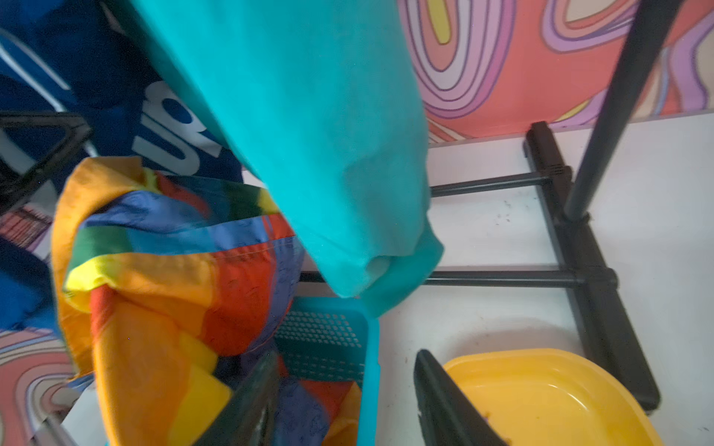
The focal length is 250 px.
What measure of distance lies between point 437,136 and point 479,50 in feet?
0.569

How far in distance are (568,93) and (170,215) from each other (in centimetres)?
60.4

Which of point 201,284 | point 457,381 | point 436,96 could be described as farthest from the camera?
point 436,96

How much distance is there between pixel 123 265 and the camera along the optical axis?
13.9 cm

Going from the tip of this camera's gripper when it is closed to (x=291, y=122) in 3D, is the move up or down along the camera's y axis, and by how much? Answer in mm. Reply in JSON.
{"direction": "up", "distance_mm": 80}

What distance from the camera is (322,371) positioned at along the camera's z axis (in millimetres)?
370

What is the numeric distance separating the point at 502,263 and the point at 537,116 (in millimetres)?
302

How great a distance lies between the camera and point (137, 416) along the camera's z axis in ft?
0.382

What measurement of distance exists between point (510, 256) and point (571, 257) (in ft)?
0.227

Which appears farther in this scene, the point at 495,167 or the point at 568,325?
the point at 495,167

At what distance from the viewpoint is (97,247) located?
139 mm

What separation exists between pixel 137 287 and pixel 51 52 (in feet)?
0.846

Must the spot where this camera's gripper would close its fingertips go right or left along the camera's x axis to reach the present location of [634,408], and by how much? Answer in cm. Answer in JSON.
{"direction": "right", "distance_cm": 22.8}

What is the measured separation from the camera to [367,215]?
0.338ft

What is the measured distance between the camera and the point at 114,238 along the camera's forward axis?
14.7cm

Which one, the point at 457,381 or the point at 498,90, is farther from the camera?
the point at 498,90

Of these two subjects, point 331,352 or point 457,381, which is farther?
point 331,352

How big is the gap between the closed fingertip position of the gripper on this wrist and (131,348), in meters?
0.116

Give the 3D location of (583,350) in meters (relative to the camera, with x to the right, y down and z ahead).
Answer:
(0.262, 0.131, 0.274)

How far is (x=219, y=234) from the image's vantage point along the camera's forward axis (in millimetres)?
195

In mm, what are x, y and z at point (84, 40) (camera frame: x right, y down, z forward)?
(-262, -172, 251)

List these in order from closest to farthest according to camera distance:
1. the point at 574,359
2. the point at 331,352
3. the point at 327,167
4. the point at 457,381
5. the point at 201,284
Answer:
1. the point at 327,167
2. the point at 201,284
3. the point at 574,359
4. the point at 457,381
5. the point at 331,352

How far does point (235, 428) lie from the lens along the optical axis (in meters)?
0.061

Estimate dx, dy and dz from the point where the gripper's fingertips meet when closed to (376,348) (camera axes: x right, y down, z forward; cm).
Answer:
(3.2, 7.0, 16.2)

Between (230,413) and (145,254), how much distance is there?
12.9 cm

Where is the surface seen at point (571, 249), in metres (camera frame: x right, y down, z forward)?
(0.274, 0.030, 0.302)

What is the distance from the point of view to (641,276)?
11.44 inches
